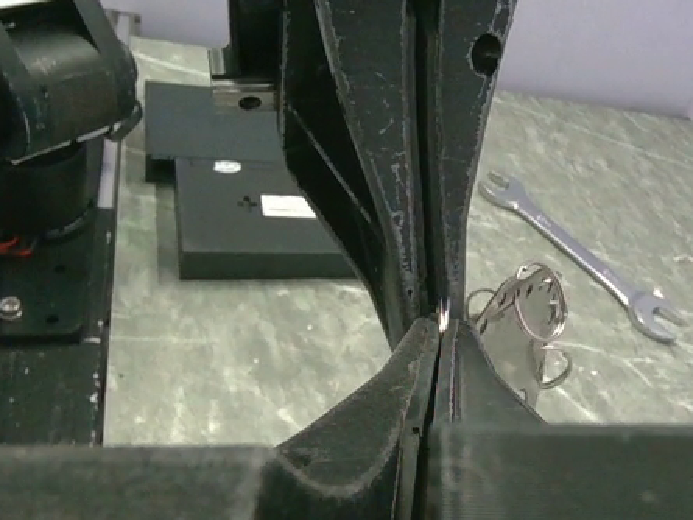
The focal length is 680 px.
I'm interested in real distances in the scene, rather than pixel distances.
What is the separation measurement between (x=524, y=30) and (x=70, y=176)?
529mm

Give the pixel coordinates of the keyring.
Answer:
(520, 305)

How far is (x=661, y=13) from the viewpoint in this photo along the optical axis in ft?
2.505

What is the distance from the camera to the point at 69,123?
1.239 ft

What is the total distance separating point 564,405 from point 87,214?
340 millimetres

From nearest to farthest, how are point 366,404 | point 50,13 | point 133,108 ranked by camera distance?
point 366,404 → point 50,13 → point 133,108

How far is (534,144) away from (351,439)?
26.34 inches

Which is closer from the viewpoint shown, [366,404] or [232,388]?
[366,404]

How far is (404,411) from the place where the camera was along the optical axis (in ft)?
0.302

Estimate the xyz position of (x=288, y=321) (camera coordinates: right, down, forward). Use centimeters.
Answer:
(-3.5, 4.0, 45.8)

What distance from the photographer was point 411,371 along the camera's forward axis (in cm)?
10.9

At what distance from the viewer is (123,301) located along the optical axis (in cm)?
44.5

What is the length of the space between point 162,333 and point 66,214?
3.69 inches

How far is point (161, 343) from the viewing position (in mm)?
428

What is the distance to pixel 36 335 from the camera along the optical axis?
0.405 m

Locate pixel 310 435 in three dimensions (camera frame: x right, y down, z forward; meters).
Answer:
(-0.004, 0.022, 0.088)

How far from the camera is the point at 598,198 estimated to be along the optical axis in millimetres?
656

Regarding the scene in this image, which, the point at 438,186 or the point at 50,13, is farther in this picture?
the point at 50,13
